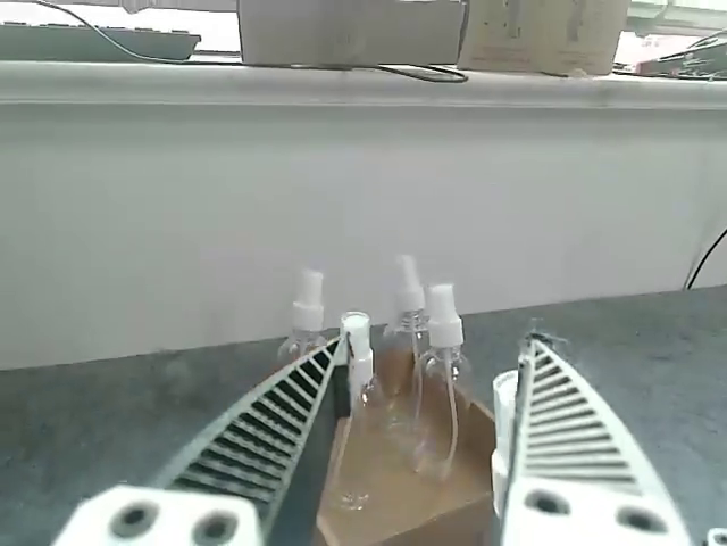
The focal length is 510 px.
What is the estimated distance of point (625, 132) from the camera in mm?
545

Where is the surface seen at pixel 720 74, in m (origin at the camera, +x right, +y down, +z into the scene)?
(0.383, -0.212, 0.545)

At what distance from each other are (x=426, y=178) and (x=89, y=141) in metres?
0.297

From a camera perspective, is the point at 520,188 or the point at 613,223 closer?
the point at 520,188

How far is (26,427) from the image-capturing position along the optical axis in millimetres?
406

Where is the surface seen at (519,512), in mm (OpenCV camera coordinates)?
(23, 34, 74)

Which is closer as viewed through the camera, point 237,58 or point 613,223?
point 237,58

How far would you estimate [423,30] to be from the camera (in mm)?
388

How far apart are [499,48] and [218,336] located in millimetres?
373

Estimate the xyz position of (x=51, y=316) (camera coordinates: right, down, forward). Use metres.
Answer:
(-0.281, 0.039, 0.465)

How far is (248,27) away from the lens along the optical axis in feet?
1.208

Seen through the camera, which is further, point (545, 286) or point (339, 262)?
point (545, 286)

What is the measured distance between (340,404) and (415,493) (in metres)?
0.271

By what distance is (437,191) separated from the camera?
0.515m

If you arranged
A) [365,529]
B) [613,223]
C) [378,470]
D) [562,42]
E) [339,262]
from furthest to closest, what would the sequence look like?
[613,223] > [339,262] > [562,42] > [378,470] > [365,529]

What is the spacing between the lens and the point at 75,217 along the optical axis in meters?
0.436

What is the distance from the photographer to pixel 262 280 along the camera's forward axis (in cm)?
50.8

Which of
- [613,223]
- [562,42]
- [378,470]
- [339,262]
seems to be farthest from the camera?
[613,223]

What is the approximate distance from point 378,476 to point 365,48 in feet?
1.037

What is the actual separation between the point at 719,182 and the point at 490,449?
1.558 feet

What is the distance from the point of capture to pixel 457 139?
0.495m

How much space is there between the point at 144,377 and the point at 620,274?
1.799 ft

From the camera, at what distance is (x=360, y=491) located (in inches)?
14.13
